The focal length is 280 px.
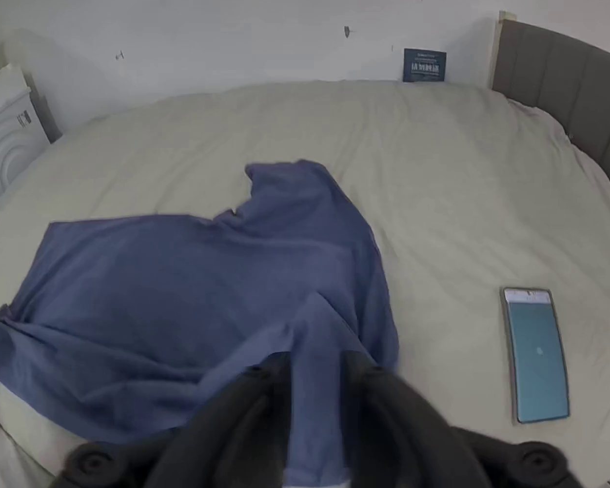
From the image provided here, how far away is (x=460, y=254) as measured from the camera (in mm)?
319

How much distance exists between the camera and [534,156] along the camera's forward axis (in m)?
0.43

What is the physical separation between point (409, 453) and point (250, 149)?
1.823 feet

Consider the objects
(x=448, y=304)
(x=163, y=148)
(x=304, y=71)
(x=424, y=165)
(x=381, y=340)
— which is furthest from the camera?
(x=304, y=71)

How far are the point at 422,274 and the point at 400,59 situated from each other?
0.97 m

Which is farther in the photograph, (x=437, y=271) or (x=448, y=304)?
(x=437, y=271)

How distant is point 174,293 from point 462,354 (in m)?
0.33

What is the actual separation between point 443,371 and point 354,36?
3.566 ft

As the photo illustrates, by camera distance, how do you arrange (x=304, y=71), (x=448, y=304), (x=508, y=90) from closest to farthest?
(x=448, y=304)
(x=508, y=90)
(x=304, y=71)

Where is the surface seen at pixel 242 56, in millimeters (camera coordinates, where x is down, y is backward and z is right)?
(-730, -910, -250)

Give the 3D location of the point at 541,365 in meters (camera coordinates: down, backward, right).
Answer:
(0.134, -0.209, 0.255)

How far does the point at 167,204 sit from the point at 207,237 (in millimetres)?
152

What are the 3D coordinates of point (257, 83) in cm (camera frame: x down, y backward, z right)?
(-64.5, -98.5, -19.6)

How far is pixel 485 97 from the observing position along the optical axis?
681 mm

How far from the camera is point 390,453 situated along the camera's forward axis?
0.06m

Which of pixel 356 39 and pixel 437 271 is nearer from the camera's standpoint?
pixel 437 271

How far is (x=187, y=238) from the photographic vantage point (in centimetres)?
35.6

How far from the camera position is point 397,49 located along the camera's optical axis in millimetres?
853

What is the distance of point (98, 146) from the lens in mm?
721

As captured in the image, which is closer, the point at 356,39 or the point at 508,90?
the point at 508,90

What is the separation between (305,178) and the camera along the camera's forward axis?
0.39 meters

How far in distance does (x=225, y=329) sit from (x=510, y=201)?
1.484ft

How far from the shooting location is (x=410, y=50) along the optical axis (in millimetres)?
848
